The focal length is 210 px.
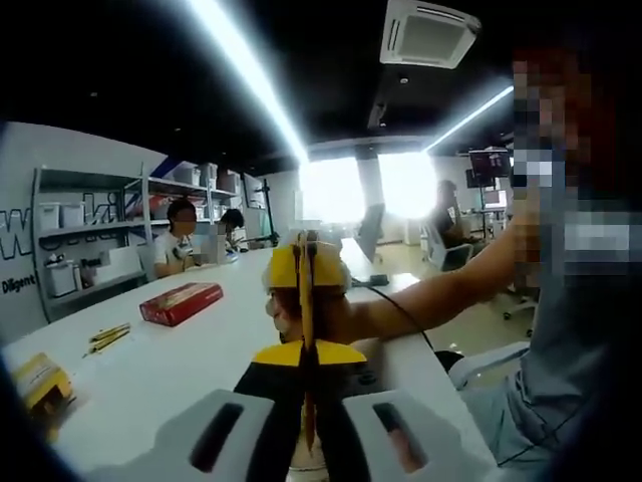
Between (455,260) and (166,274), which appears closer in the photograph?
(166,274)

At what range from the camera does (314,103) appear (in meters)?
3.019

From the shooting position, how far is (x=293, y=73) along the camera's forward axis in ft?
6.965

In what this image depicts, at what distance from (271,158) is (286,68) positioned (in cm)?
277.7

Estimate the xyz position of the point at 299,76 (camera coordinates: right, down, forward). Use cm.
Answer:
(-23.6, -226.4, 221.2)

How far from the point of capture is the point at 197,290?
22.17 inches

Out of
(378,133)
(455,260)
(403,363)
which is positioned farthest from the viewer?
(378,133)

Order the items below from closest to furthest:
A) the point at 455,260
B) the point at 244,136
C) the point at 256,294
the point at 256,294 < the point at 455,260 < the point at 244,136

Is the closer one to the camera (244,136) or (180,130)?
(180,130)

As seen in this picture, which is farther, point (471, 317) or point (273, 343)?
point (471, 317)

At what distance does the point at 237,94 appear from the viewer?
7.430 ft

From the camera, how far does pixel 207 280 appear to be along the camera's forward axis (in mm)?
902

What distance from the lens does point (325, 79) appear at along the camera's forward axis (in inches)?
92.68

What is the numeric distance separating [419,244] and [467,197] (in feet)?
6.250

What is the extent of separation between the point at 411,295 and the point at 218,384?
0.334 m

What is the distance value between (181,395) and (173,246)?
4.455 feet

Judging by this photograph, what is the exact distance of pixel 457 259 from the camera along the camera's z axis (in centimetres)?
168.0

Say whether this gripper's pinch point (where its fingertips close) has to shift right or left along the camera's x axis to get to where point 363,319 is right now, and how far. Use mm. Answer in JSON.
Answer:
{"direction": "right", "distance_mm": 71}

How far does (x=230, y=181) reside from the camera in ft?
14.280

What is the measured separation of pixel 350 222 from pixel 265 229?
9.455 ft

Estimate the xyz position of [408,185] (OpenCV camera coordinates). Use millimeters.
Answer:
(2197, -1398, 4594)

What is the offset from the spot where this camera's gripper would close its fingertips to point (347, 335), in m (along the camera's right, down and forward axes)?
(0.045, 0.078, 0.150)

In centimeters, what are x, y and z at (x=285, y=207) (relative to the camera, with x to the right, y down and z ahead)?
(-74.9, -86.6, 495.7)

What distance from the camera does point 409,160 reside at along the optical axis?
4597 millimetres

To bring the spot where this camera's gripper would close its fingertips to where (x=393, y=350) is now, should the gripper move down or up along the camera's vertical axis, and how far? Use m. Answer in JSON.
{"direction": "down", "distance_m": 0.110}

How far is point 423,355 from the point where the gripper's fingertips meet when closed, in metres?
0.223

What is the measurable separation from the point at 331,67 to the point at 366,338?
3.029 m
